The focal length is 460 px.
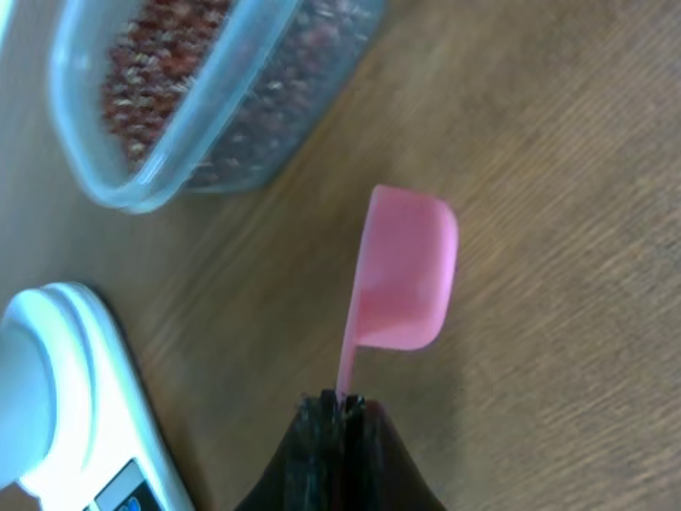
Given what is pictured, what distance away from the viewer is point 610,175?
5.79 inches

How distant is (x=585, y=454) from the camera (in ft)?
0.494

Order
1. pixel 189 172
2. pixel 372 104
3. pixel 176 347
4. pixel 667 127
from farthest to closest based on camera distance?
1. pixel 176 347
2. pixel 372 104
3. pixel 189 172
4. pixel 667 127

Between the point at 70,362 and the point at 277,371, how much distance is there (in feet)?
0.498

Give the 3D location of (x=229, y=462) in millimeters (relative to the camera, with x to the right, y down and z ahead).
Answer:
(-62, 115, 257)

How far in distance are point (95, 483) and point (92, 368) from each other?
75 millimetres

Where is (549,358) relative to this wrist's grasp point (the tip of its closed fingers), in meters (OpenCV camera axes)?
(0.071, 0.001, 0.063)

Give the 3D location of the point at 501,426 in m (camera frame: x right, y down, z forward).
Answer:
(0.059, 0.063, 0.167)

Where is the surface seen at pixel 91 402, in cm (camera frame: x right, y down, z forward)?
(-15.7, 9.3, 29.3)

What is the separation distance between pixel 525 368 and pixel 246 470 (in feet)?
0.535

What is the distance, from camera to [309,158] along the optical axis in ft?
0.734

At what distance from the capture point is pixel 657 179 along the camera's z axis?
0.457 feet

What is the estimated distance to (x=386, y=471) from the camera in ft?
0.205

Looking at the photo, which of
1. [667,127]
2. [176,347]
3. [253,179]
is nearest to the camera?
[667,127]

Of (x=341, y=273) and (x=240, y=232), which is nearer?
(x=341, y=273)

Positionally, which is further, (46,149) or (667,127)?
(46,149)

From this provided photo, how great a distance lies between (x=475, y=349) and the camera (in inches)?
6.81

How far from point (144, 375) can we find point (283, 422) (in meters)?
0.126

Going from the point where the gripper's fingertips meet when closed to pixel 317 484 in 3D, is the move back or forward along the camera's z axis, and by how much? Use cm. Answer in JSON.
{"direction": "back", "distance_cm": 3.4}

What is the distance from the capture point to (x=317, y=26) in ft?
0.558

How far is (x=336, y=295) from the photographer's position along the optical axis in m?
0.213

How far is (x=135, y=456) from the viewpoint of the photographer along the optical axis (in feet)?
0.901

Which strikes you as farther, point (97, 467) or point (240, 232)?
point (97, 467)

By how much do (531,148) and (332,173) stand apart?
0.089m

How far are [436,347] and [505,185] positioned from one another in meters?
0.068

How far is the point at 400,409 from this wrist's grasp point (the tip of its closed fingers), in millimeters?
104

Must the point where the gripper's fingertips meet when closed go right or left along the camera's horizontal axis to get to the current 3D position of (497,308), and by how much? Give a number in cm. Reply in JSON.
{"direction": "right", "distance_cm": 5.6}
